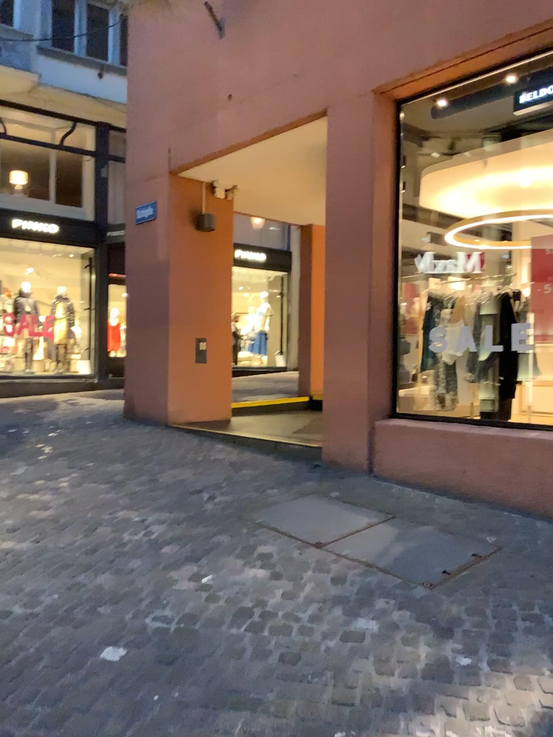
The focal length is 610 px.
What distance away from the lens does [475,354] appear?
4.75m

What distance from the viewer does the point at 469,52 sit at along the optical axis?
421 cm

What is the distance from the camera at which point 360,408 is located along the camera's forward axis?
4855 mm

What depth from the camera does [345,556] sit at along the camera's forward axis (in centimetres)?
321

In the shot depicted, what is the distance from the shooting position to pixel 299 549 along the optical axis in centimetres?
331

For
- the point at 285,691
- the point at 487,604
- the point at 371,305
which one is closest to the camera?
the point at 285,691

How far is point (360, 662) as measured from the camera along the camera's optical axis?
87.1 inches

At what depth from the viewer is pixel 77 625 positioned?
8.32 feet

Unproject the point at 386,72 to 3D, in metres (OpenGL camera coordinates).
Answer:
(0.85, 2.22, -4.69)

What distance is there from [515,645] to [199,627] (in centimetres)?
124

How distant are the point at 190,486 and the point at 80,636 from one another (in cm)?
206

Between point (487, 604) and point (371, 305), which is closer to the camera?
point (487, 604)

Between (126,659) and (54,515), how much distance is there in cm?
183

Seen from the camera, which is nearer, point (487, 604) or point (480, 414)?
point (487, 604)

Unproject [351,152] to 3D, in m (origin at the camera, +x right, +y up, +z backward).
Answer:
(0.62, 1.70, -4.98)

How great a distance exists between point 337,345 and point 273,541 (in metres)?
1.95

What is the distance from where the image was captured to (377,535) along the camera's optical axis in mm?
3492

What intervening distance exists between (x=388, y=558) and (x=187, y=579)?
1.04 meters

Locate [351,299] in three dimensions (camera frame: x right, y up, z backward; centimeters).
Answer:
(61, 49, -488)

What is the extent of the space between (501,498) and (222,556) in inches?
76.0

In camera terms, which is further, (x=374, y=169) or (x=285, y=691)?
(x=374, y=169)

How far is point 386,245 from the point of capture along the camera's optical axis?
15.8ft

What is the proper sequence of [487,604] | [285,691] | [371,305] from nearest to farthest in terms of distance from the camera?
[285,691]
[487,604]
[371,305]
